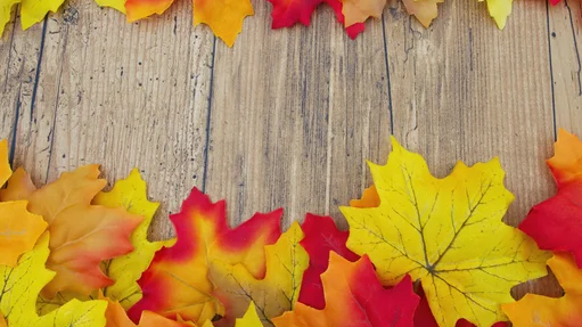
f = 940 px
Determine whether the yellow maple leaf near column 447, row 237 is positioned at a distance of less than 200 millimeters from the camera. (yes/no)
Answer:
No
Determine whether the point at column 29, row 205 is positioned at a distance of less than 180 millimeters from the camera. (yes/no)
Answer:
No
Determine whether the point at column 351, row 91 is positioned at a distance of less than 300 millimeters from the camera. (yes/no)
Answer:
No
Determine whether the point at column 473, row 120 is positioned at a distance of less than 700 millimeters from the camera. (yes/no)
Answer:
Yes
